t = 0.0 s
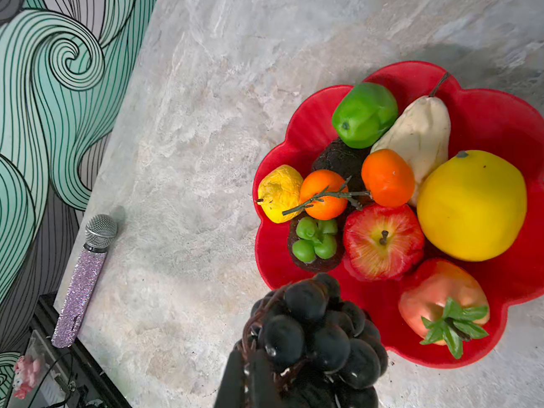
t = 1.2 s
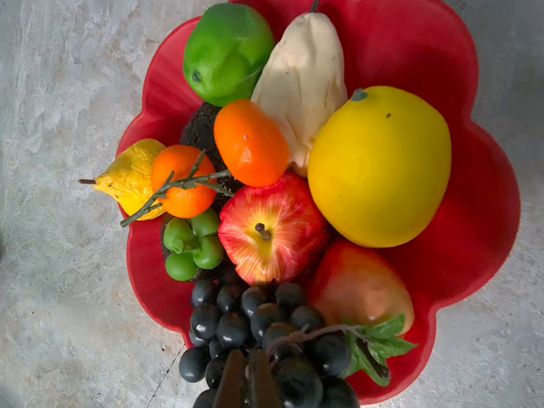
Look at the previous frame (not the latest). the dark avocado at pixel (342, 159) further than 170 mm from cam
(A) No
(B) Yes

(B)

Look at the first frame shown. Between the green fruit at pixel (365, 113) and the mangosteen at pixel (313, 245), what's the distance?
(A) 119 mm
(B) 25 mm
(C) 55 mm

(A)

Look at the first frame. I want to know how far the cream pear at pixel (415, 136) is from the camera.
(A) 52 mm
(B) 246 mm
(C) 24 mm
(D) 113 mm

(B)

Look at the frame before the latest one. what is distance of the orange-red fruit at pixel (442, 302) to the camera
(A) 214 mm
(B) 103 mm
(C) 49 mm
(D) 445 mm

(A)

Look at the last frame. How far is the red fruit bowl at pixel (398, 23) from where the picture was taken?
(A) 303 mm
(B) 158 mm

(B)

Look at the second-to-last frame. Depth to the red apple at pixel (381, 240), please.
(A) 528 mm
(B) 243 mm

(B)

